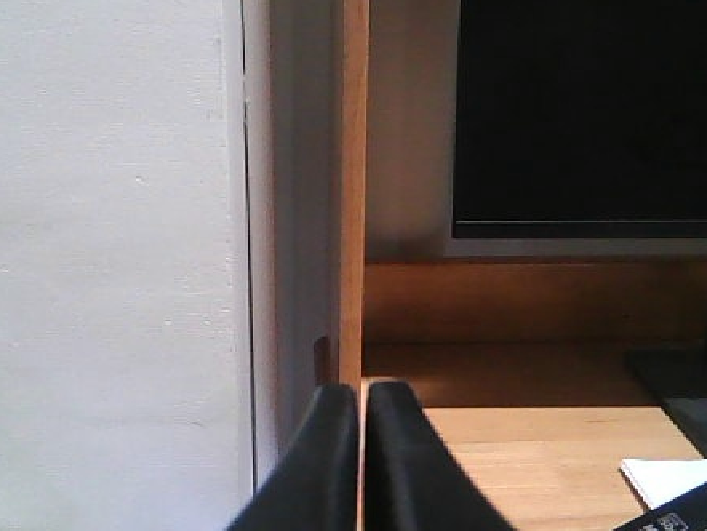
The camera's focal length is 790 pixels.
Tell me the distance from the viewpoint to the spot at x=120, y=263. 47.3 centimetres.
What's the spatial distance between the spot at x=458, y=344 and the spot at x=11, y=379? 40.2 centimetres.
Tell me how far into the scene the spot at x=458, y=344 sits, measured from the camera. 75.1 centimetres.
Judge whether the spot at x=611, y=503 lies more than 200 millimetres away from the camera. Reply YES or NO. YES.
